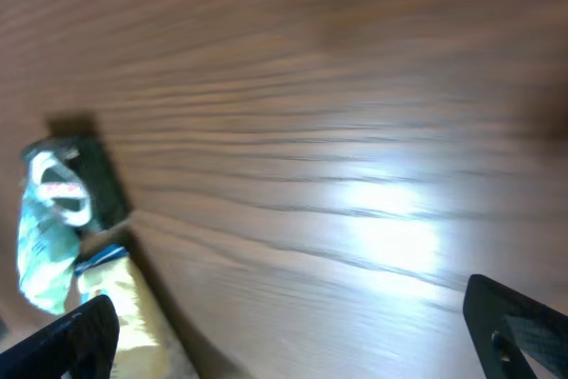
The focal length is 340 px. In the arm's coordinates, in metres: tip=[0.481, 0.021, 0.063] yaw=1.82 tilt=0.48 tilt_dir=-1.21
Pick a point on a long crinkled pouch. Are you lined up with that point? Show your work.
Long crinkled pouch: pixel (46, 238)
Going straight down, the gripper lands at: (356, 198)
Gap right in the picture: about -0.240 m
Gap up in the picture: about -0.090 m
Picture right, in the arm's axes = (cos(yaw), sin(yaw)) = (cos(1.82), sin(1.82)) = (-0.247, 0.969)
Picture up, in the arm's axes = (-sin(yaw), cos(yaw)) = (-0.969, -0.247)
Move = gap right * picture right + gap up * picture up = -0.240 * (-0.247, 0.969) + (-0.090) * (-0.969, -0.247) = (0.146, -0.210) m
Goal = tip + move = (0.481, 0.021) + (0.146, -0.210) = (0.627, -0.189) m
Length of the move = sqrt(0.146^2 + (-0.210)^2) = 0.256 m
Lined up (within 0.02 m)? 0.256 >= 0.02, so no
